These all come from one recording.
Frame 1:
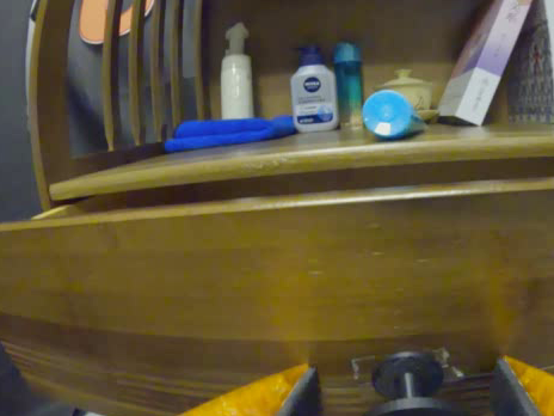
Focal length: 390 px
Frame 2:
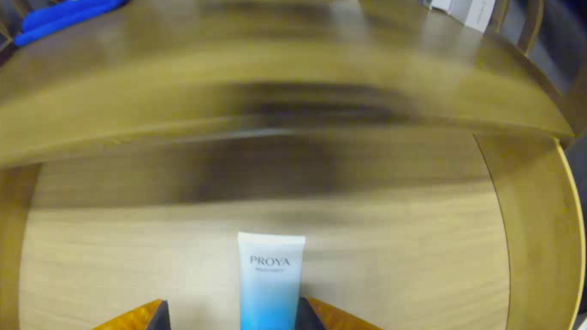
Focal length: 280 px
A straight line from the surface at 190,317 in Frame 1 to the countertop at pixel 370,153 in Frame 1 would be 0.133 meters long.
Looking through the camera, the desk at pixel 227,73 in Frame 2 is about 0.120 meters away.
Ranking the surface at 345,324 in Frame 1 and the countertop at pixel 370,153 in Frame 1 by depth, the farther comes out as the countertop at pixel 370,153 in Frame 1.
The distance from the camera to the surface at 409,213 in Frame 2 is 0.209 meters.
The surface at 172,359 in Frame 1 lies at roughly 0.165 meters from the camera.
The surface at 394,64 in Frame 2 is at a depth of 0.137 meters.
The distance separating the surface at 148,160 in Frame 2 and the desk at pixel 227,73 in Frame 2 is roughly 0.139 meters.
